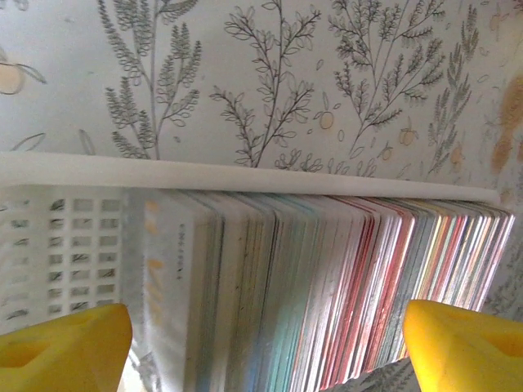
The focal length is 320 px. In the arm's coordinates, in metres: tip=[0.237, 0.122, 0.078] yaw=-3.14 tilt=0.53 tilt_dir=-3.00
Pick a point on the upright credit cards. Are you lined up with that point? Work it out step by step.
Upright credit cards: at (327, 278)
Where the gripper would land: (253, 300)
Gap right in the image ≈ 0.030 m
Gap up in the image ≈ -0.003 m
Image right, in the arm's axes = (cos(yaw), sin(yaw)) = (cos(-3.14), sin(-3.14)) = (-1.000, -0.002)
Image up, in the arm's axes = (-sin(yaw), cos(yaw)) = (0.002, -1.000)
Move = gap right × image right + gap up × image up = 0.030 × (-1.000, -0.002) + (-0.003) × (0.002, -1.000) = (-0.030, 0.003) m
Target = tip + move = (0.237, 0.122) + (-0.030, 0.003) = (0.207, 0.125) m
Length of the move = √((-0.030)² + 0.003²) = 0.030 m
Lined up (within 0.02 m)? 0.030 ≥ 0.02, so no
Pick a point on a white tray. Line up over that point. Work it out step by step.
White tray: at (244, 172)
Where the gripper would land: (253, 300)
Gap right in the image ≈ 0.007 m (as if seen from straight overhead; perspective puts the point's pixel left of the landing spot)
Gap up in the image ≈ 0.037 m
Image right, in the arm's axes = (cos(yaw), sin(yaw)) = (cos(-3.14), sin(-3.14)) = (-1.000, -0.002)
Image up, in the arm's axes = (-sin(yaw), cos(yaw)) = (0.002, -1.000)
Move = gap right × image right + gap up × image up = 0.007 × (-1.000, -0.002) + 0.037 × (0.002, -1.000) = (-0.007, -0.037) m
Target = tip + move = (0.237, 0.122) + (-0.007, -0.037) = (0.230, 0.085) m
Length of the move = √((-0.007)² + (-0.037)²) = 0.038 m
Lined up already (within 0.02 m)? 0.038 ≥ 0.02, so no
